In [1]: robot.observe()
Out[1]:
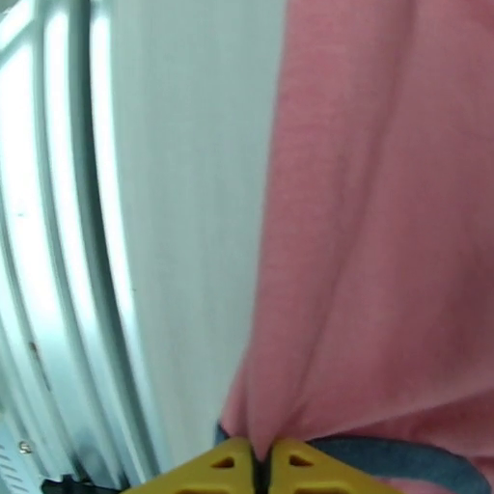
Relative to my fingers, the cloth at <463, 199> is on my right.
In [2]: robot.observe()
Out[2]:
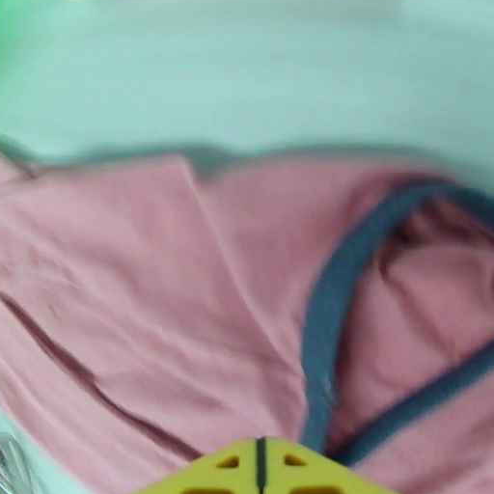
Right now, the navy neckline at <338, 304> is 9.1 cm from the gripper tips.
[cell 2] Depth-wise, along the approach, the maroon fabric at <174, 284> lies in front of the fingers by 12.7 cm.
